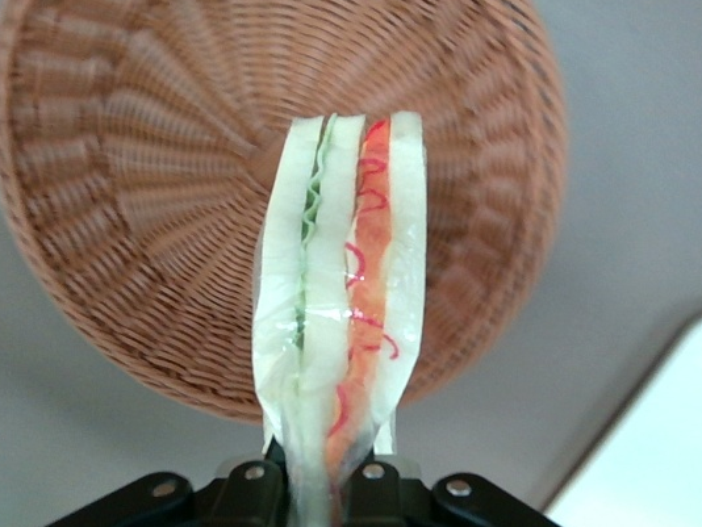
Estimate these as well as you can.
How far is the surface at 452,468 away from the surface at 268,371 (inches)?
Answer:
Best guess: 11.0 inches.
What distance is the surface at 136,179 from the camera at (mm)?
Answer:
About 310 millimeters from the camera.
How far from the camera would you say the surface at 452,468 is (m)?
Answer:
Looks like 0.366 meters.
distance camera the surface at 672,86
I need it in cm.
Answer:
Its depth is about 27.0 centimeters.
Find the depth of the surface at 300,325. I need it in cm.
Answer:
13.4 centimeters, roughly.
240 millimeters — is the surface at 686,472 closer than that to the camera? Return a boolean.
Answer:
False
